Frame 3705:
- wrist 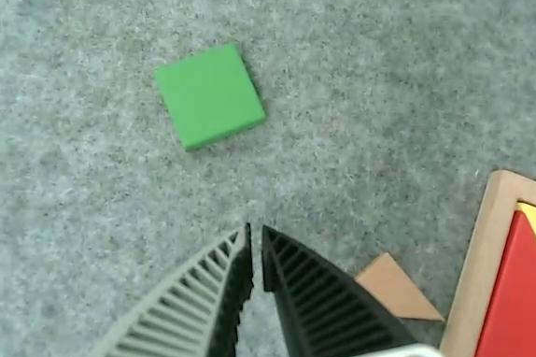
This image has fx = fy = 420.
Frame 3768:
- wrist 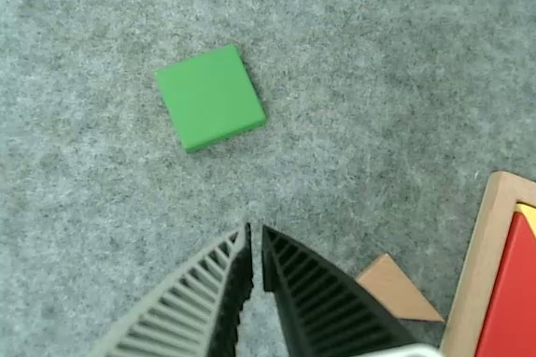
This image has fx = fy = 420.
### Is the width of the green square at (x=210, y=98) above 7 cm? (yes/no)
no

